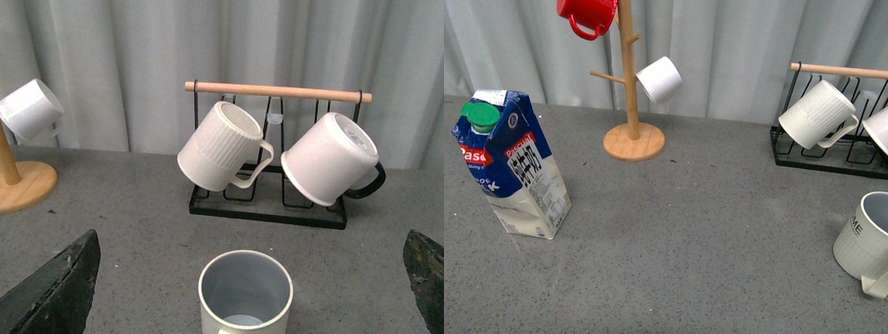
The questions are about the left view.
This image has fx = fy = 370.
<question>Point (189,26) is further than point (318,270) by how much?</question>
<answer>approximately 0.099 m</answer>
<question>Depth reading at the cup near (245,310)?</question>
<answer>approximately 0.403 m</answer>
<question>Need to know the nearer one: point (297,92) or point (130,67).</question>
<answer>point (297,92)</answer>
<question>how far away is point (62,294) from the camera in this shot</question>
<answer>approximately 0.078 m</answer>
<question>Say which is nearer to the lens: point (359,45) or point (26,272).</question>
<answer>point (26,272)</answer>
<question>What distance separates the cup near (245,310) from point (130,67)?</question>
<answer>approximately 0.431 m</answer>
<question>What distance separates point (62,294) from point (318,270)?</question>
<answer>approximately 0.423 m</answer>
